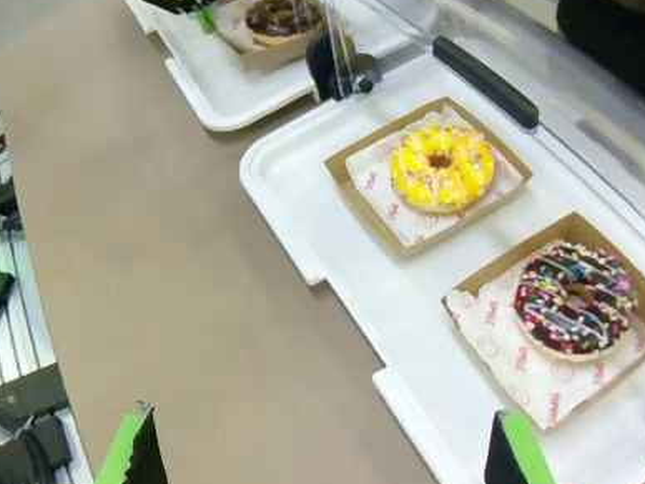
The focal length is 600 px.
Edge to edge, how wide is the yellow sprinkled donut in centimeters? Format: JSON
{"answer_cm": 9.3}

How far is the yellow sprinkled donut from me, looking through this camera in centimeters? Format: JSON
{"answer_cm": 52.6}

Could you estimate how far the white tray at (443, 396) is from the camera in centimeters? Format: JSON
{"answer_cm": 43.8}

